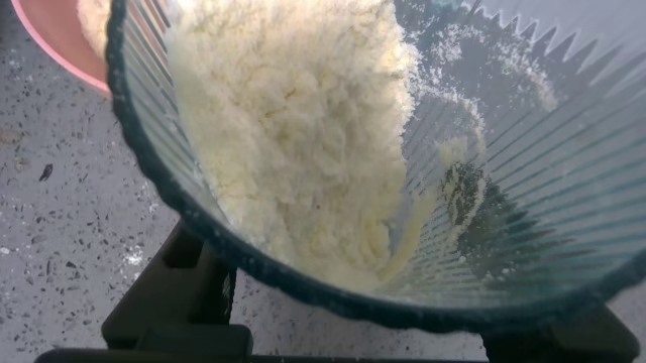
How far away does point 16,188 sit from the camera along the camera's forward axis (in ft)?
0.616

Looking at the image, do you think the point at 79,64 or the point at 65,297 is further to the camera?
the point at 65,297

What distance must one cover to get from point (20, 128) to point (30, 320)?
0.368ft

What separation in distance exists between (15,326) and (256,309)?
0.413 ft

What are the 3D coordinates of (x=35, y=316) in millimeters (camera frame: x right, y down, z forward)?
(-154, 71, 175)

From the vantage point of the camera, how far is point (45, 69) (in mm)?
209

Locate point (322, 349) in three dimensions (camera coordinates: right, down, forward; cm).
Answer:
(0.1, 10.6, 21.1)

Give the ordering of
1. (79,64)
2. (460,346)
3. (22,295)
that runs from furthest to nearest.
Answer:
(460,346) → (22,295) → (79,64)

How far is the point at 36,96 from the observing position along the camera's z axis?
0.667 feet

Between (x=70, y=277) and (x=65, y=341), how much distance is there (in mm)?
33

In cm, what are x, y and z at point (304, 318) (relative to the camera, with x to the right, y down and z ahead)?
(-1.1, 8.7, 21.3)

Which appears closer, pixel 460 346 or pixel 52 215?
pixel 52 215

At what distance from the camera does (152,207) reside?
0.673ft

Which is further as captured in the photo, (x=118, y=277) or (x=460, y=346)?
(x=460, y=346)

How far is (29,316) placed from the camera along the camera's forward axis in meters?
0.174

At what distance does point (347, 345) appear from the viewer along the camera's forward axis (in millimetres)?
216

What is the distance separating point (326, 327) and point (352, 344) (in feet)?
0.070

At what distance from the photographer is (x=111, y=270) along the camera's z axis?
0.190 meters

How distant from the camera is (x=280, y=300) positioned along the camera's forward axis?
211 mm

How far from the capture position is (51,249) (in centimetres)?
18.5

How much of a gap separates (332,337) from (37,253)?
181mm

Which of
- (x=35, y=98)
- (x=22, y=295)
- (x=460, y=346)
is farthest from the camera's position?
(x=460, y=346)

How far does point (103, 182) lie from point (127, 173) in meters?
0.014
